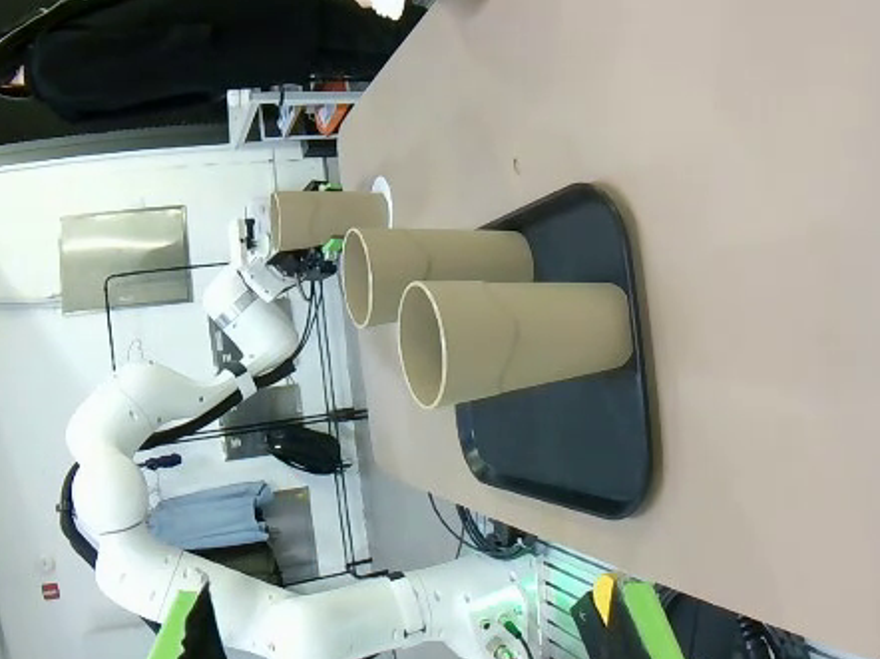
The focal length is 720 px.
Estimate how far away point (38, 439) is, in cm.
392.9
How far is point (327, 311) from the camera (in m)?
4.469
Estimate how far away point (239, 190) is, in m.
4.301
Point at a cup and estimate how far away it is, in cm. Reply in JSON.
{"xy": [383, 261], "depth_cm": 57.0}
